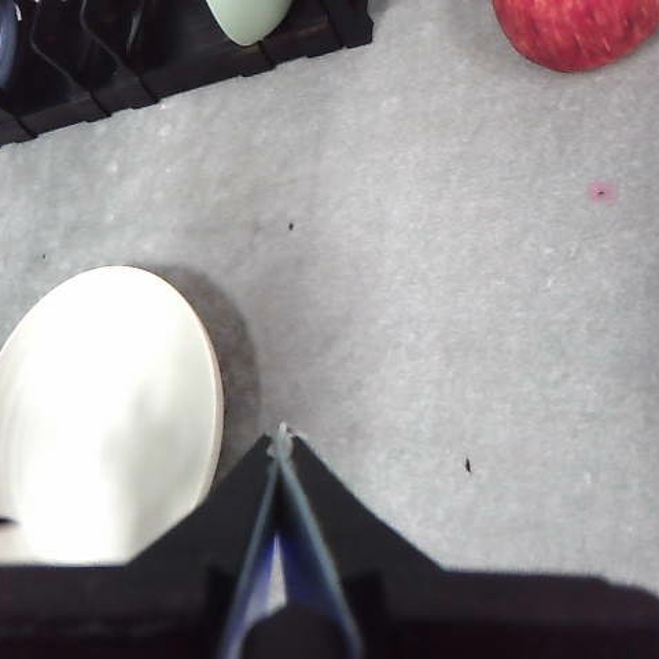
Input: how much up/down does the arm need to go, in the end effector's frame, to face the apple near (580, 28) straight on
(Unit: inches)
Output: up by 3.7 in
Input: What is the lateral distance, with direction, from the gripper tips to the apple near (580, 28)? (Unit: inches)
Output: right by 4.7 in
Input: What forward distance along the tool axis separates the fingertips from the apple near (580, 28)? (Unit: inches)
Output: 7.0 in
